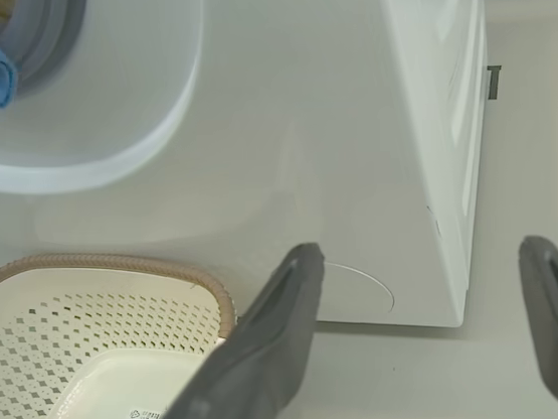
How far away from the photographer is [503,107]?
612mm

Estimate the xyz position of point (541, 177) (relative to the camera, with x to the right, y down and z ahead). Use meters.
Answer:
(0.300, -0.036, 0.522)

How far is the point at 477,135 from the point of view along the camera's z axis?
523 millimetres

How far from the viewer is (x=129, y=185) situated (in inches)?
15.24

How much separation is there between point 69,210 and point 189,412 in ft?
1.317

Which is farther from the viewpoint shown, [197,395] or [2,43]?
[2,43]

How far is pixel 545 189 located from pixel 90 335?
0.514 meters

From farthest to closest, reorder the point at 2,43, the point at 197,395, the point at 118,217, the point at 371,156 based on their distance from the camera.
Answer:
the point at 118,217
the point at 2,43
the point at 371,156
the point at 197,395

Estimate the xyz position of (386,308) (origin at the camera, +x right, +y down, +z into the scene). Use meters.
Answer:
(0.095, 0.089, 0.439)

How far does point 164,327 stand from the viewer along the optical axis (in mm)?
540

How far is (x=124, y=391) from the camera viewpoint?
0.572 metres

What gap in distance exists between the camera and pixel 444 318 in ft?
1.390

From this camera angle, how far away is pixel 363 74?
24.0 cm

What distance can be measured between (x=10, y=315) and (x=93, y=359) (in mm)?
96

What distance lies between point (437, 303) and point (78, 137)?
0.978 feet

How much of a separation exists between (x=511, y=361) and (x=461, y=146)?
200mm

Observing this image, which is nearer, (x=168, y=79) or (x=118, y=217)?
(x=168, y=79)

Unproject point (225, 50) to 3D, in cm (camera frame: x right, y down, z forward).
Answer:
(-2.5, -7.8, 25.8)

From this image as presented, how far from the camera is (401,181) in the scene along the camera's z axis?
29.4cm

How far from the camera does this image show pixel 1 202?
18.46 inches

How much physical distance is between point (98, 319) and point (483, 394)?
38.9cm

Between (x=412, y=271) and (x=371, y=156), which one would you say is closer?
(x=371, y=156)

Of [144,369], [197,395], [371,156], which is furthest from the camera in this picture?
[144,369]
